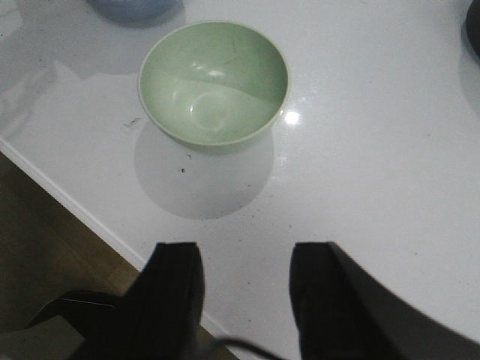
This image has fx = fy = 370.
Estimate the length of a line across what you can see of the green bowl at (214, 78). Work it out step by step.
True size ≈ 12.9 cm
Edge pixels: (138, 84), (287, 84)
Size in pixels = 287 - 138 = 149 px
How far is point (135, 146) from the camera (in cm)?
36.4
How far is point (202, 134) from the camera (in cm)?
36.1
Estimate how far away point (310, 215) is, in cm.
33.7
